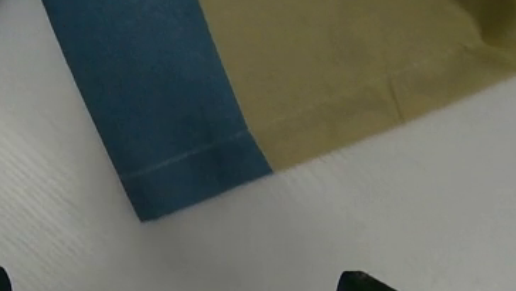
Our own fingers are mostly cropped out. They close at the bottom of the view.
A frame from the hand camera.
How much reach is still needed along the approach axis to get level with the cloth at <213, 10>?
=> 12.1 cm.
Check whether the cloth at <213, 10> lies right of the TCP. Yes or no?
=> Yes.
